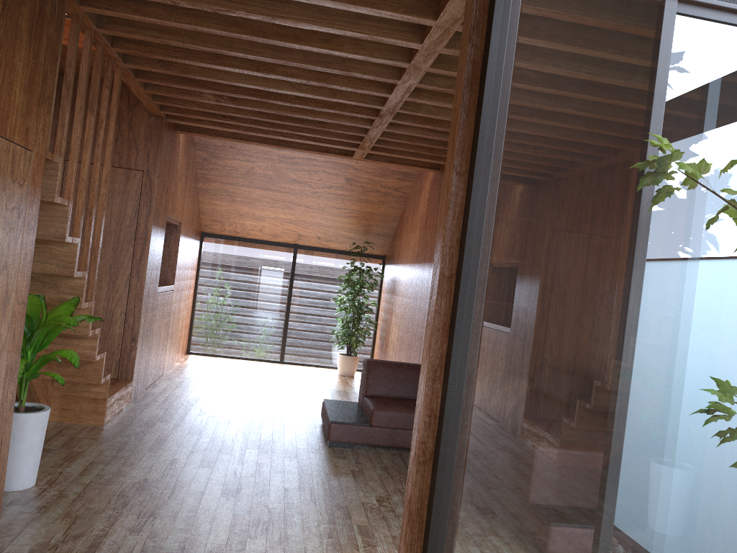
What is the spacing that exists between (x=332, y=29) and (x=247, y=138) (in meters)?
2.96

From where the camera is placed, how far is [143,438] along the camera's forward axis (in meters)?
4.15

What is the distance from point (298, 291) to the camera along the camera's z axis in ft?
27.2

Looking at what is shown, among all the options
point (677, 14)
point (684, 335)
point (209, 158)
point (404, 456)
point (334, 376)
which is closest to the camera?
point (684, 335)

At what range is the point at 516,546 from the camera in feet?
4.61

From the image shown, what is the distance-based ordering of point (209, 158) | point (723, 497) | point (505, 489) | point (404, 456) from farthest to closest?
point (209, 158), point (404, 456), point (505, 489), point (723, 497)

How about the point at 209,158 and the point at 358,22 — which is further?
the point at 209,158

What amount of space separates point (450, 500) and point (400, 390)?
10.1 feet

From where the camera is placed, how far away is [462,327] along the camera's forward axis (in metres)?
2.00

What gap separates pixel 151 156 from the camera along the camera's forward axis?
16.7 ft

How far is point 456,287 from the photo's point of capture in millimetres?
2036

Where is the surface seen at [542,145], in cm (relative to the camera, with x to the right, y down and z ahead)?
(39, -33, 154)

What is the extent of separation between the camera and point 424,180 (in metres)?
6.55

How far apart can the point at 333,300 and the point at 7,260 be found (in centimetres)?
535

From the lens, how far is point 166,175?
5.42m

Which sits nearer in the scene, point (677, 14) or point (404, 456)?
point (677, 14)

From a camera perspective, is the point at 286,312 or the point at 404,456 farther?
the point at 286,312

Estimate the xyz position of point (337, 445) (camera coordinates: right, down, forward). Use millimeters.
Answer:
(-291, 1173, 4533)

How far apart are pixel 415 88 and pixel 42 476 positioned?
9.59 ft

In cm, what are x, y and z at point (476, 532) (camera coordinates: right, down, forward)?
(26, 66, 166)

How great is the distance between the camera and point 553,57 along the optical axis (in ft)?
5.05

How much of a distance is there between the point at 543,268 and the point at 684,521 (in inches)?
26.8

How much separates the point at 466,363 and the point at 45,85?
210 cm
